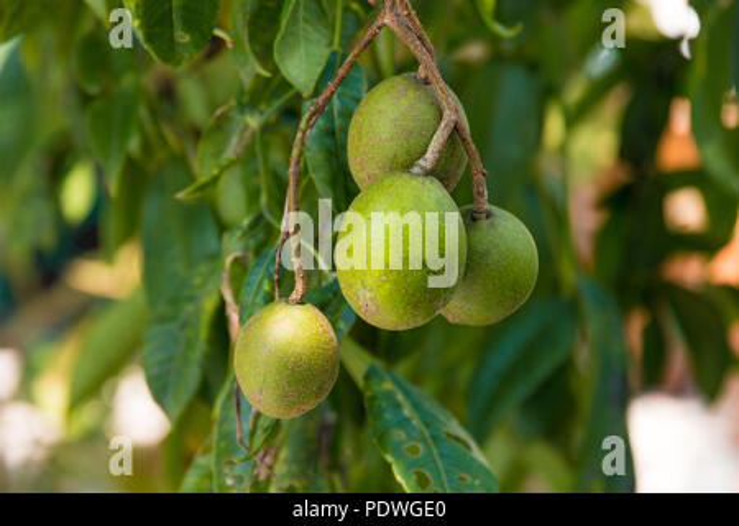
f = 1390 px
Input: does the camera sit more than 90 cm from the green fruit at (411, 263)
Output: no
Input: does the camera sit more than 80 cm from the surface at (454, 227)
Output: no
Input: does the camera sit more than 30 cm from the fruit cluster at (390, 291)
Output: yes
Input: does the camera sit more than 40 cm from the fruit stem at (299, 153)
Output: yes
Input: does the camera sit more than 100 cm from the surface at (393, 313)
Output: no
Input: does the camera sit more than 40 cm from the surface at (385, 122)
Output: yes
